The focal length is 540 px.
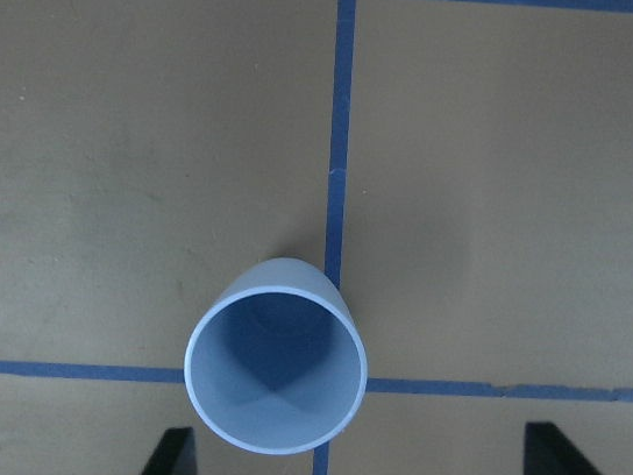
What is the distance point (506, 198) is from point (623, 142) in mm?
74

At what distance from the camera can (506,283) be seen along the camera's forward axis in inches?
13.19

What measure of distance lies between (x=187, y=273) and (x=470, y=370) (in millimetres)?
189

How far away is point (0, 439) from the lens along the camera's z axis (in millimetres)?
352

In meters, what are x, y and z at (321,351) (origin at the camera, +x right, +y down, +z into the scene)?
(0.003, 0.066, 0.313)

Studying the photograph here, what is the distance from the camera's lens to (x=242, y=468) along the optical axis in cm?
35.9

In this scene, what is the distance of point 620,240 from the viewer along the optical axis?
0.330 m

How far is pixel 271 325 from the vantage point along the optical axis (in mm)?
336

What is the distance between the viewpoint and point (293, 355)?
32.1cm

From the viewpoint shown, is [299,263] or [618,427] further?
[618,427]

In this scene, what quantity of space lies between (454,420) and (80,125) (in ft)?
0.968

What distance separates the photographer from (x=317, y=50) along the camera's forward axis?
30.7 cm

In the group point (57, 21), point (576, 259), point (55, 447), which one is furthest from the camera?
point (55, 447)

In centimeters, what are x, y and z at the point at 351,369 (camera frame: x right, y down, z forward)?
(1.6, 6.2, 25.1)

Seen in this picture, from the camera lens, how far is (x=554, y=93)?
313mm

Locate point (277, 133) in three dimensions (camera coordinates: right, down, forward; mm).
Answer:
(-23, -61, 315)

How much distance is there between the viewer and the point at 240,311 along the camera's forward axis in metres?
0.328

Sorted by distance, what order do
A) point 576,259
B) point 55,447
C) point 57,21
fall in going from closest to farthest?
point 57,21, point 576,259, point 55,447

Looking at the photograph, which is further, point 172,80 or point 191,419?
point 191,419

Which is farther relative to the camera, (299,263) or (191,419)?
(191,419)

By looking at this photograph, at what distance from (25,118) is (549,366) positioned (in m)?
0.353

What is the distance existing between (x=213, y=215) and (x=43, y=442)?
0.626ft

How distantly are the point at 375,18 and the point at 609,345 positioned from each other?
0.249 meters
